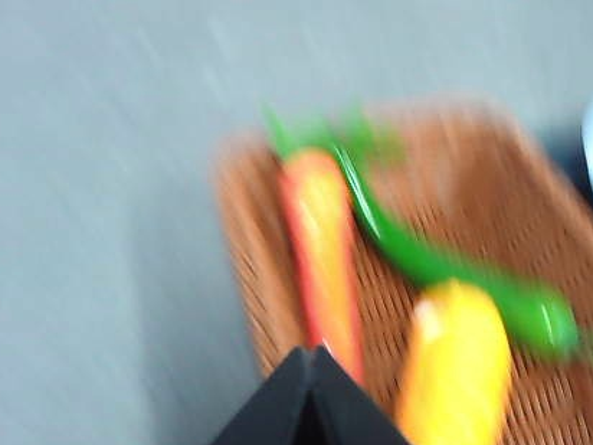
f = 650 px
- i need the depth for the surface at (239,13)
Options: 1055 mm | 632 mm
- 632 mm
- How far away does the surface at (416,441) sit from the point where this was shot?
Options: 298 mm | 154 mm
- 298 mm
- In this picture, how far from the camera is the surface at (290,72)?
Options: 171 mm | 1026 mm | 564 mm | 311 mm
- 564 mm
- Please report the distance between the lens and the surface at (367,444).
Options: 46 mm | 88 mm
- 88 mm
